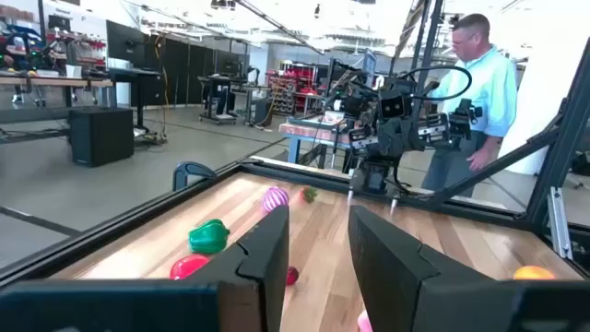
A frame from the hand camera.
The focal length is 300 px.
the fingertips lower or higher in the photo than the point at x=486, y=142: lower
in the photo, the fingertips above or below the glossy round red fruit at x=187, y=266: above
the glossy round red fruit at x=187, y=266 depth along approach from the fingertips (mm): 189
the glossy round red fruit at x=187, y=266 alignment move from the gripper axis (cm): left by 13.9 and down by 17.0
